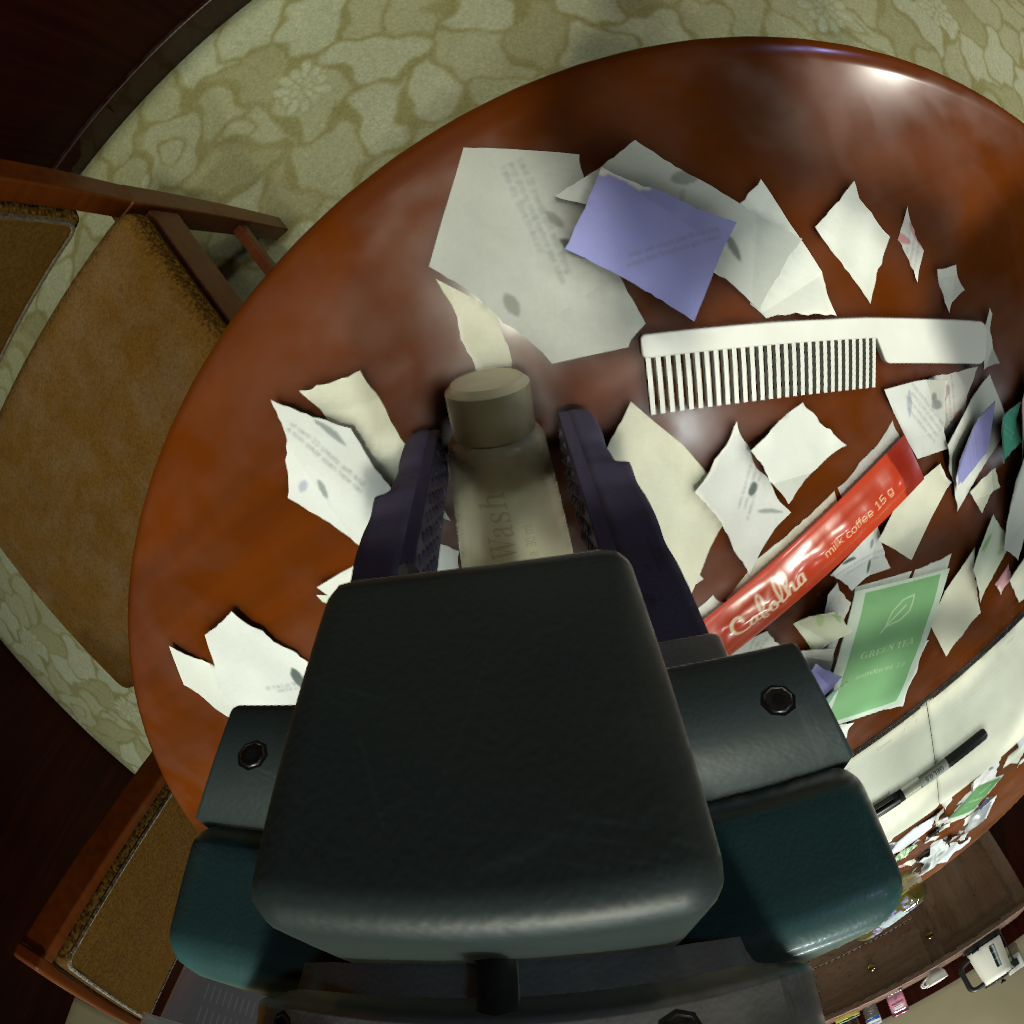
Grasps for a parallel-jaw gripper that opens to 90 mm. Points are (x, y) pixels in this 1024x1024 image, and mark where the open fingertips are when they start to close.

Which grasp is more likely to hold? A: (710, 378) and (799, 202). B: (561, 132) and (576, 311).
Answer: B

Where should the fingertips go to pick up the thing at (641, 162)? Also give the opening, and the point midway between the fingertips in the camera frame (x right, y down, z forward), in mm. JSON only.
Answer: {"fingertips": [[531, 172], [749, 247]], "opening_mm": 74, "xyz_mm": [42, -94, 139]}

